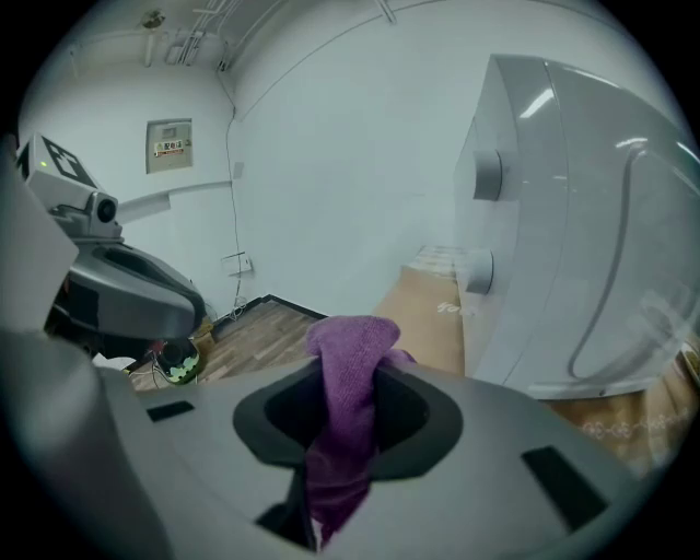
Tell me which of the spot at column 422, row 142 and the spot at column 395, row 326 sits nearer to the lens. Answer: spot at column 395, row 326
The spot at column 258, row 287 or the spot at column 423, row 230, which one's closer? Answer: spot at column 423, row 230
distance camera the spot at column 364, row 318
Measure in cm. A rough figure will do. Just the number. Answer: 10
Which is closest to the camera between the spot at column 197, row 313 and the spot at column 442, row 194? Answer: spot at column 197, row 313
